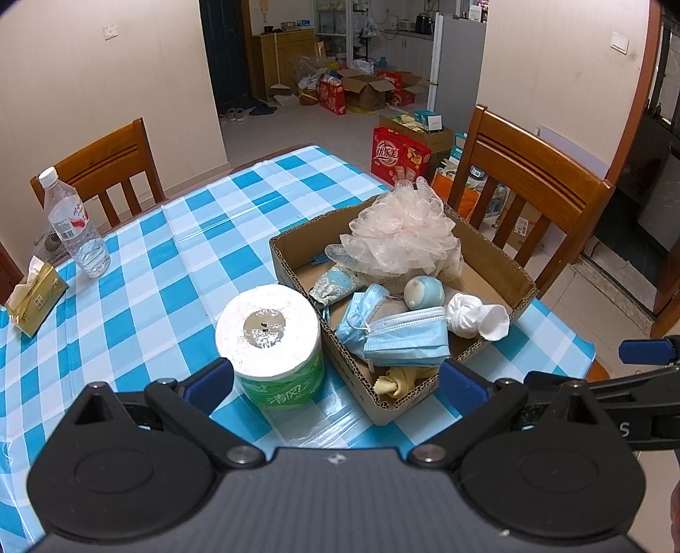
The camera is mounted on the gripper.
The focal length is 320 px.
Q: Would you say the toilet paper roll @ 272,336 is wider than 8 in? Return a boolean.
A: False
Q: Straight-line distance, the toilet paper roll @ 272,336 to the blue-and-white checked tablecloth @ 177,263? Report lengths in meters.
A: Best guess: 0.293 m.
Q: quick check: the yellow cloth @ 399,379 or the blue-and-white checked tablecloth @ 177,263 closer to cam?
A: The nearer one is the yellow cloth.
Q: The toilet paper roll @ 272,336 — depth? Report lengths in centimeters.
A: 27.2 cm or so.
